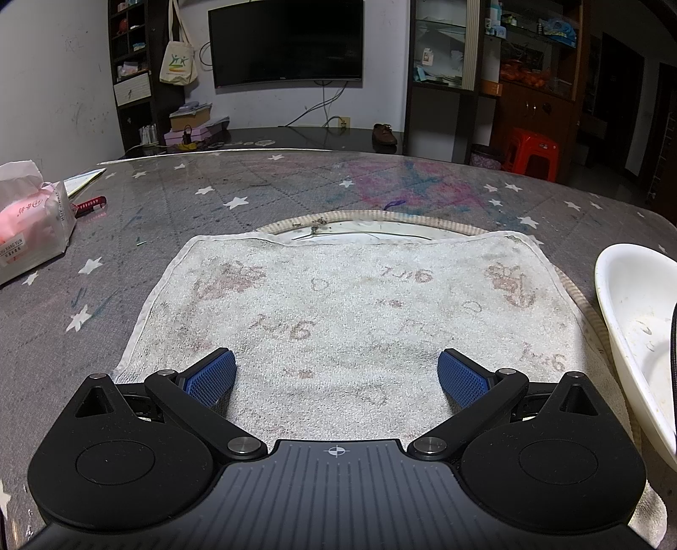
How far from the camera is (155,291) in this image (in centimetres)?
18.5

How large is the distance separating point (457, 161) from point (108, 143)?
7.887 feet

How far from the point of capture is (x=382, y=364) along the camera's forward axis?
0.512 ft

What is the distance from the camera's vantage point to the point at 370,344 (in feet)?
0.545

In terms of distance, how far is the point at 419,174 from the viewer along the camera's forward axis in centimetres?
36.2

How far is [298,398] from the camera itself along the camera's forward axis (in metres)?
0.140

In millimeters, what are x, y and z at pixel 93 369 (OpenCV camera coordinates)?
(-142, 54, 138)

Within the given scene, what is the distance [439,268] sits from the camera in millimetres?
217

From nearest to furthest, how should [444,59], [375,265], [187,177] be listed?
1. [375,265]
2. [187,177]
3. [444,59]

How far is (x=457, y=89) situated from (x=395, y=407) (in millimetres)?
1754

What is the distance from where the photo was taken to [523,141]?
154.5 cm

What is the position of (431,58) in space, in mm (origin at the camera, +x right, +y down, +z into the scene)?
(507, -1163, 1338)

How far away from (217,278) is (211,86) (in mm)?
2324

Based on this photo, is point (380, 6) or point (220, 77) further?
point (220, 77)

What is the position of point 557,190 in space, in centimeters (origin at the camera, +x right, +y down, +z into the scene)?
(32.0, -12.4, 36.4)

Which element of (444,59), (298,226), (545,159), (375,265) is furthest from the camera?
(545,159)

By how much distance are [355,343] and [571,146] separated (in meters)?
2.577

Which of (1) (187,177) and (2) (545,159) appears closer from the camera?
(1) (187,177)

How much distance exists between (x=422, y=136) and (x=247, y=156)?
1.785 meters

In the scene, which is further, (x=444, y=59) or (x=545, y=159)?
(x=545, y=159)

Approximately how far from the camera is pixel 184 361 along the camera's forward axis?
0.500 ft

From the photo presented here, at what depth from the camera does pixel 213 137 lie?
194.7cm

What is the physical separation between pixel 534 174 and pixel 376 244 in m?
2.023
